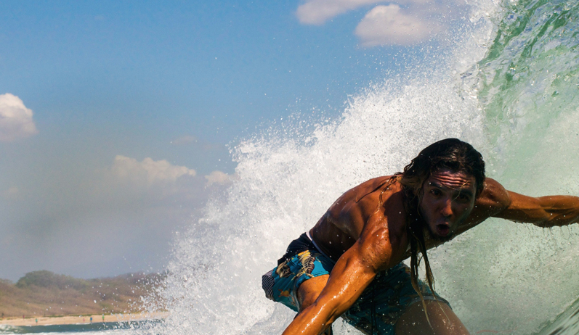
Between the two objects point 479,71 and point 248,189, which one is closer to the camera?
point 479,71

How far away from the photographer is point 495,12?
208 inches

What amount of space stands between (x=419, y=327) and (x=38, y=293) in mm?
72918

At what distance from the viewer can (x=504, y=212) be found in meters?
3.08

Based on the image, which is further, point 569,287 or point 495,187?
point 569,287

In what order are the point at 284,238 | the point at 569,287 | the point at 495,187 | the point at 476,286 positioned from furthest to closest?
the point at 284,238
the point at 476,286
the point at 569,287
the point at 495,187

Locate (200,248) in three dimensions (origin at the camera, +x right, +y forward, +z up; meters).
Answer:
(-1.19, 7.50, -1.09)

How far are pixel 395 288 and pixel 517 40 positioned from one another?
3.08 m

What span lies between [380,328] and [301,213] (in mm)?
3474

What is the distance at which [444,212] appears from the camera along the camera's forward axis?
2.58 metres

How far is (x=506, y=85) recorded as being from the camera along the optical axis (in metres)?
5.33

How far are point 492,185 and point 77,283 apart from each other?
234ft

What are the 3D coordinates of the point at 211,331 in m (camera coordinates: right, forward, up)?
(-0.84, 6.02, -1.77)

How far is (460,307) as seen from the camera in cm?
449

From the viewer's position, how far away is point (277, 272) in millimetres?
3283

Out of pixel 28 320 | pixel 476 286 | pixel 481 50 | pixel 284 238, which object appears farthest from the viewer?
pixel 28 320

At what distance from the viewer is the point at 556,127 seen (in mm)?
5065

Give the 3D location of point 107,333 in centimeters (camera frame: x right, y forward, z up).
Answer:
(-1008, 3087, -926)

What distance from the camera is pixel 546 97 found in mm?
5118

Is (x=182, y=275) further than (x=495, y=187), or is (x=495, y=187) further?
(x=182, y=275)

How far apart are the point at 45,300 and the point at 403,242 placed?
70.7 m

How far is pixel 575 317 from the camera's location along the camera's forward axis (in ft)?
7.13

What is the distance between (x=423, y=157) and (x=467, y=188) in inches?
9.9
